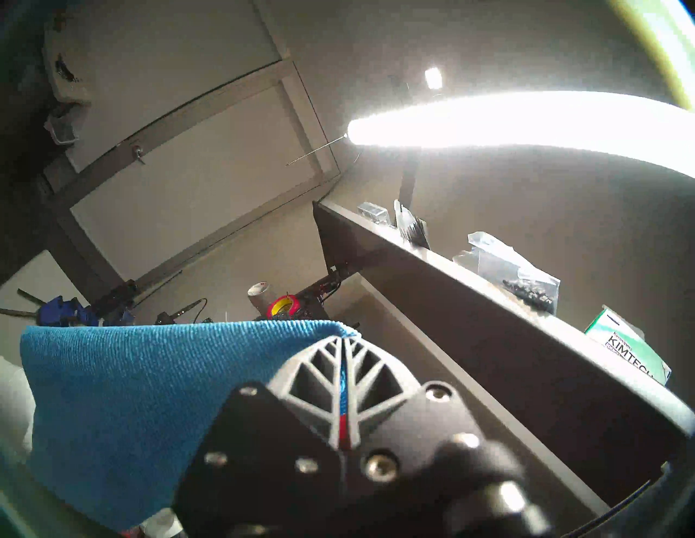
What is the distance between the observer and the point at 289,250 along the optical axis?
1.84 meters

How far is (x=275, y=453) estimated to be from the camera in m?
0.06

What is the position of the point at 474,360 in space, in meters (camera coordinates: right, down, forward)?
(0.241, 0.171, 0.462)

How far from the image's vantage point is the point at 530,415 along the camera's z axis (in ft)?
1.20

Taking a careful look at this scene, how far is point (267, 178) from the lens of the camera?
7.579ft

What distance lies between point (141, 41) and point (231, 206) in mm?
1536

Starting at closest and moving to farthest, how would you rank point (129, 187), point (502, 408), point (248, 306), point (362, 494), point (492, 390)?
1. point (362, 494)
2. point (492, 390)
3. point (502, 408)
4. point (248, 306)
5. point (129, 187)

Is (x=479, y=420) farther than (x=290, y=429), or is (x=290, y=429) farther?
(x=479, y=420)

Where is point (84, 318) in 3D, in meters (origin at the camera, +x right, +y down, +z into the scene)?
(-0.837, 0.167, 0.708)

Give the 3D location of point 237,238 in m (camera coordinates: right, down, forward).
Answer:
(-0.986, -0.263, 2.422)

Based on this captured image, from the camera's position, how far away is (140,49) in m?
1.53

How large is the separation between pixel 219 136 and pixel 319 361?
8.003ft

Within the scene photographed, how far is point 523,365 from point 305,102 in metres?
2.48

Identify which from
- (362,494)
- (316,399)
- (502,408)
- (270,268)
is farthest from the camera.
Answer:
(270,268)

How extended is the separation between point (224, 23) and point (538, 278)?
2665 mm

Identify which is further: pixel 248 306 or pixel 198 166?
pixel 198 166

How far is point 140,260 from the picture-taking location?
2.14m

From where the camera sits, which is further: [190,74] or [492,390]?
[190,74]

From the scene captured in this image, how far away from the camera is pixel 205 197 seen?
7.125 feet

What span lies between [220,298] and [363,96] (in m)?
2.05

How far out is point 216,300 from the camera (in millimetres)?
1661

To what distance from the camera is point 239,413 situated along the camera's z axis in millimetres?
68

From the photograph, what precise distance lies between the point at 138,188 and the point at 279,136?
49.12 inches
